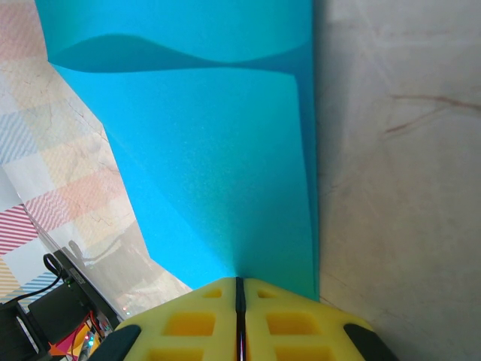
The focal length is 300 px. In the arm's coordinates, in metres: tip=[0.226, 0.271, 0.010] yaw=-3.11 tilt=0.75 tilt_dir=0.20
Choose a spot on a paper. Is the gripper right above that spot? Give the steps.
Paper: at (198, 86)
Spot straight below the gripper: (246, 288)
Gap right in the picture ≈ -0.012 m
Gap up in the picture ≈ 0.061 m
Picture right, in the arm's axes = (cos(yaw), sin(yaw)) = (cos(-3.11), sin(-3.11)) = (-1.000, -0.032)
Picture up, in the arm's axes = (-sin(yaw), cos(yaw)) = (0.032, -1.000)
Move = gap right × picture right + gap up × picture up = -0.012 × (-1.000, -0.032) + 0.061 × (0.032, -1.000) = (0.014, -0.061) m
Target = tip + move = (0.226, 0.271) + (0.014, -0.061) = (0.240, 0.210) m
Distance to move = √(0.014² + (-0.061)²) = 0.063 m
Lined up (within 0.02 m)? 0.063 ≥ 0.02, so no
